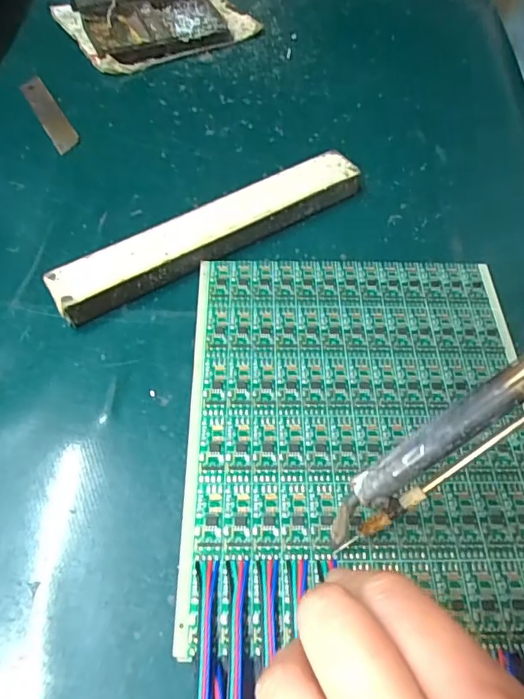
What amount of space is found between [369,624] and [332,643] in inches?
0.43

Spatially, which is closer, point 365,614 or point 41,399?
point 365,614

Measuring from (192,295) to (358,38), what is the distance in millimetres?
316

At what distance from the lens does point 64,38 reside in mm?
429

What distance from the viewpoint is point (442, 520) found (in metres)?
0.217

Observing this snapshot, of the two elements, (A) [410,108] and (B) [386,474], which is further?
(A) [410,108]

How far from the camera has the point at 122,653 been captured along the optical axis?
190mm

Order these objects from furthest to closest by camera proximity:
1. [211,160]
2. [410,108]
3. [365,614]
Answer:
[410,108] → [211,160] → [365,614]

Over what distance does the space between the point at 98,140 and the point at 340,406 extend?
0.852 feet

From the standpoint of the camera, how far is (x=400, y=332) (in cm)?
27.1

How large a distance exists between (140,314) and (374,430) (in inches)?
5.42

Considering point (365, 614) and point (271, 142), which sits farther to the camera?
point (271, 142)

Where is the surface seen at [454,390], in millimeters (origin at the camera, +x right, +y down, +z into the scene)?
(95, 20, 253)

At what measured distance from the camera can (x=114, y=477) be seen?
228 millimetres

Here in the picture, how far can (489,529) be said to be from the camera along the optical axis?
0.215m

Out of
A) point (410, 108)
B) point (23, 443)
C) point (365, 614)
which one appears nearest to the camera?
point (365, 614)

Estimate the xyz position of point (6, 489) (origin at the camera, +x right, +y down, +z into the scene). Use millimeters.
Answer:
(-112, 61, 223)

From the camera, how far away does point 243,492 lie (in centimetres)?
22.2

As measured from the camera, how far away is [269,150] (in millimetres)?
364

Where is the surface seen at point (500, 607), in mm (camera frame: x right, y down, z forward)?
(93, 101, 198)

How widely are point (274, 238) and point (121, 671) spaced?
9.17 inches

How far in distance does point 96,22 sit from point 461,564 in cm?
46.9

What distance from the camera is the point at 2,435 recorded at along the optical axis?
9.29 inches
